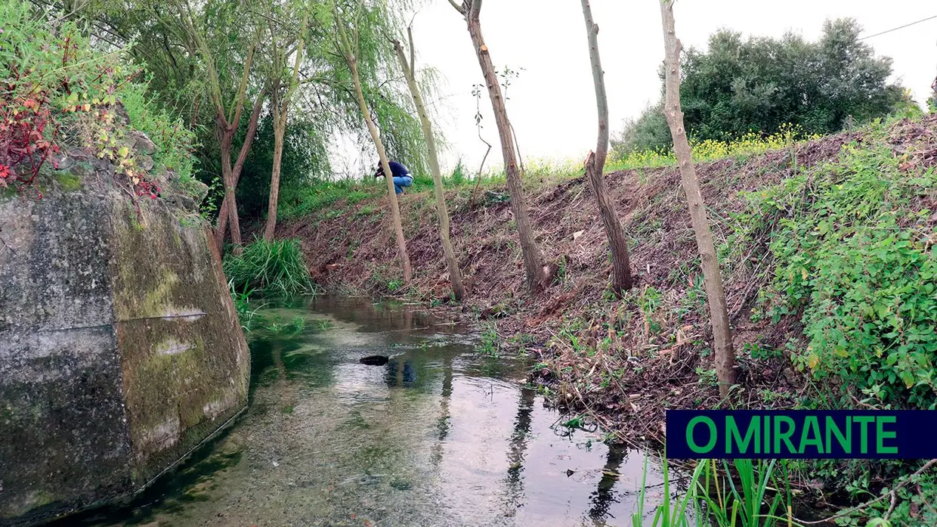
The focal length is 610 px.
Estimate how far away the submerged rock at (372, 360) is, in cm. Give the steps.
Opposite edges: (359, 360), (389, 360)
Actual size ≈ 32.3 cm
Size in the image = 389 − 359 = 30 px
Distance from the camera = focal length × actual size / size in the image = 610 × 32.3 / 30 = 656.8 cm
